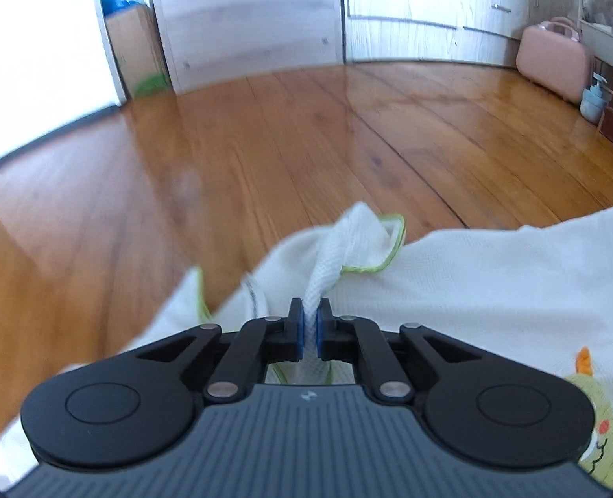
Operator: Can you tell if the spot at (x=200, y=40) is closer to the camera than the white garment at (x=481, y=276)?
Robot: no
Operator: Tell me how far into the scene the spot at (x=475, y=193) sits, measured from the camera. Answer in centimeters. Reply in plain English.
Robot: Along the camera's viewing axis, the spot at (x=475, y=193) is 28.9 centimeters out.
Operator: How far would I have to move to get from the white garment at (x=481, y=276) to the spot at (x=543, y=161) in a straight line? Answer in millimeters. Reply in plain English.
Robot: The white garment at (x=481, y=276) and the spot at (x=543, y=161) sit about 332 millimeters from each other.
